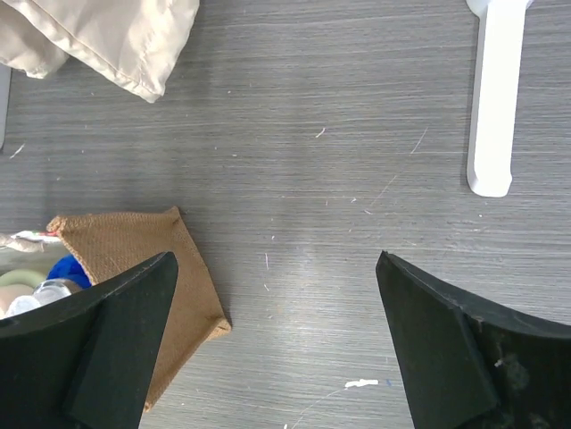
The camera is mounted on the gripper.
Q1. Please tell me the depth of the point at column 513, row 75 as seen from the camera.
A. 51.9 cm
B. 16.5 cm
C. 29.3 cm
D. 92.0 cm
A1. C. 29.3 cm

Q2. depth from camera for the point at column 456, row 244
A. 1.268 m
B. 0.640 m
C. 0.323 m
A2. C. 0.323 m

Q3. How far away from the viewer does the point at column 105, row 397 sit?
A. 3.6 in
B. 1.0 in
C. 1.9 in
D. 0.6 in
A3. A. 3.6 in

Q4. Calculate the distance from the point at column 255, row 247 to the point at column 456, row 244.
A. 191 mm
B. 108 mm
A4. A. 191 mm

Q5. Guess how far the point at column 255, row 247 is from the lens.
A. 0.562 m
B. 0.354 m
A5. B. 0.354 m

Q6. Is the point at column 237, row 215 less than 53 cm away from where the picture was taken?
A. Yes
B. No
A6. A. Yes

